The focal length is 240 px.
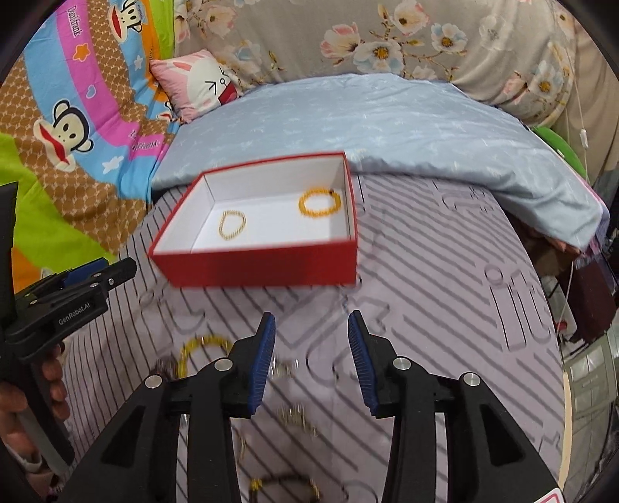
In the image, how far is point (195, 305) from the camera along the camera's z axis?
25.5 cm

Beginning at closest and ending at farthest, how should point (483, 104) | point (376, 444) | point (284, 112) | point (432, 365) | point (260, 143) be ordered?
point (376, 444) < point (432, 365) < point (260, 143) < point (284, 112) < point (483, 104)

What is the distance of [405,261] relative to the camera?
25.6 cm

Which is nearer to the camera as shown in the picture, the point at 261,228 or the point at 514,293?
the point at 514,293

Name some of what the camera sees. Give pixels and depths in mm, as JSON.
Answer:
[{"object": "striped sheet", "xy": [445, 310], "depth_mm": 211}]

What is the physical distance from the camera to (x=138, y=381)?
0.640ft

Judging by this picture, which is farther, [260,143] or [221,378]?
[260,143]

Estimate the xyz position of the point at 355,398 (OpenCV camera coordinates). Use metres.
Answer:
(0.038, 0.116, 0.175)

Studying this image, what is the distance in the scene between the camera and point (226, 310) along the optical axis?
0.246 meters

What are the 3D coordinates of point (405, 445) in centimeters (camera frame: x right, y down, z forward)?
(2.3, 4.6, 4.3)

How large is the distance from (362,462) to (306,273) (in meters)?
0.182

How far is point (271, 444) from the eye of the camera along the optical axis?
0.155 meters

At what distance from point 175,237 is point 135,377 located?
187 millimetres

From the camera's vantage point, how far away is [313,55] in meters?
0.773

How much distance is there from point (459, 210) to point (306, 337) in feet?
0.918

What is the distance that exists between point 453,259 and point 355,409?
198 mm

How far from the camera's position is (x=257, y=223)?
0.334 metres

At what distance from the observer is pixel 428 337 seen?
19.7cm
